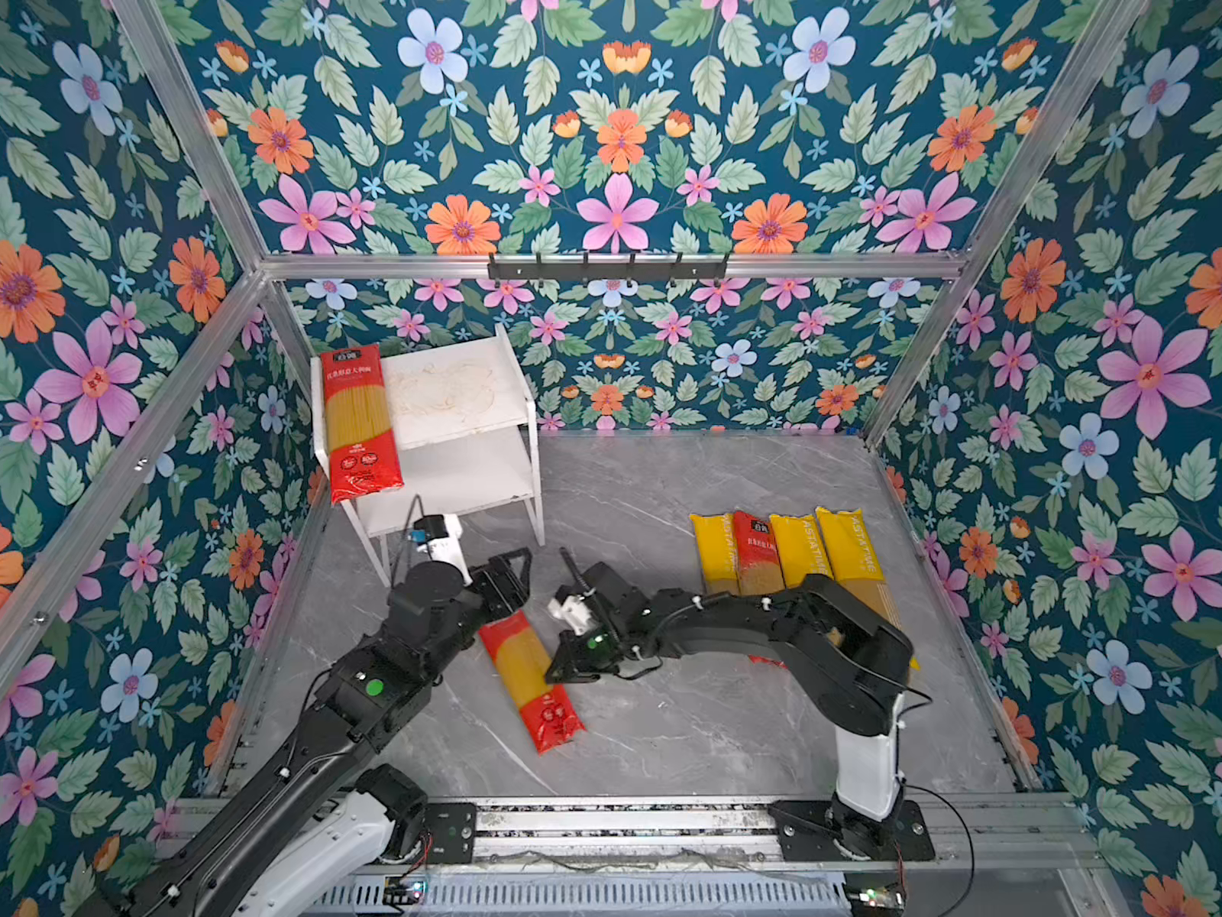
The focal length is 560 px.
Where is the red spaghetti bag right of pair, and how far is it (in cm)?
(362, 448), 72.1 cm
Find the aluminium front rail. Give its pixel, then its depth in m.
(743, 832), 0.765 m
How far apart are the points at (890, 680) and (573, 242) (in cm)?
78.0
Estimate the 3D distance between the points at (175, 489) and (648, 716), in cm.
77.0
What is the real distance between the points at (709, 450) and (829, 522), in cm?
28.3
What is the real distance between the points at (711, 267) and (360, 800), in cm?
90.8
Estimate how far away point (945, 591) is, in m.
1.042
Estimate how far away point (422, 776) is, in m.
0.815
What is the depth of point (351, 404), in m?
0.769
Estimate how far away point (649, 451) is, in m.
1.207
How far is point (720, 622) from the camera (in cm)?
60.5
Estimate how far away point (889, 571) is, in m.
1.017
